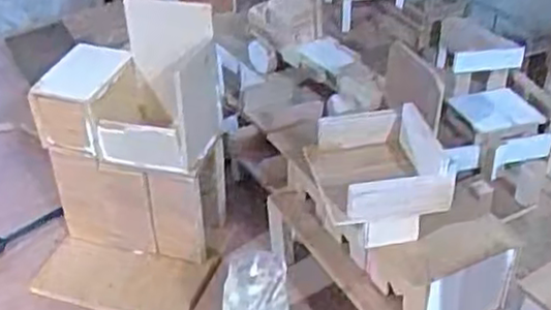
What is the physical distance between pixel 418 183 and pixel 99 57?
14.99 inches

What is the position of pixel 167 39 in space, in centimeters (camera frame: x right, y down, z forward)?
(-11.5, -12.3, 79.7)

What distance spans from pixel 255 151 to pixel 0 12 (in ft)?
4.73

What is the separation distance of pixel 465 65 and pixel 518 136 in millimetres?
100

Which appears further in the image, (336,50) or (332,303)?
(336,50)

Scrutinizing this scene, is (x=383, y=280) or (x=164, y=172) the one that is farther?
(x=164, y=172)

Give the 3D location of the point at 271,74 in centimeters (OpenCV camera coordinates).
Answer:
(-0.6, -10.7, 99.9)

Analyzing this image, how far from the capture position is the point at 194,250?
31.85 inches

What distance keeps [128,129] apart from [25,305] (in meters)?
0.22

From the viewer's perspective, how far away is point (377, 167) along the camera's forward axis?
2.097 ft

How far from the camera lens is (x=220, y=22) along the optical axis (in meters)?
1.10

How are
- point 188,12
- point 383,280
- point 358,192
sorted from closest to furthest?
1. point 358,192
2. point 383,280
3. point 188,12

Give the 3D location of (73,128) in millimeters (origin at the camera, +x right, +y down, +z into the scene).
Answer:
(-204, -27, 750)

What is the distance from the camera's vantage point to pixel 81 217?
824 mm

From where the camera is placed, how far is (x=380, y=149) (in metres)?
0.66

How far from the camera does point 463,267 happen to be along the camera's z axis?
0.59 m

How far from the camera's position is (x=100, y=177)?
2.572 ft

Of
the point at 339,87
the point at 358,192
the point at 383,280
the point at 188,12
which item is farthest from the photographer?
the point at 339,87

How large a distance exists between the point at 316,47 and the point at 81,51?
0.31m

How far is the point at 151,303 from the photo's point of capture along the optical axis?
0.76 metres

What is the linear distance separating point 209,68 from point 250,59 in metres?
0.28

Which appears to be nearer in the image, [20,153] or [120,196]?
[120,196]

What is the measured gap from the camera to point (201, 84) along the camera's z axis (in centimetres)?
80.8
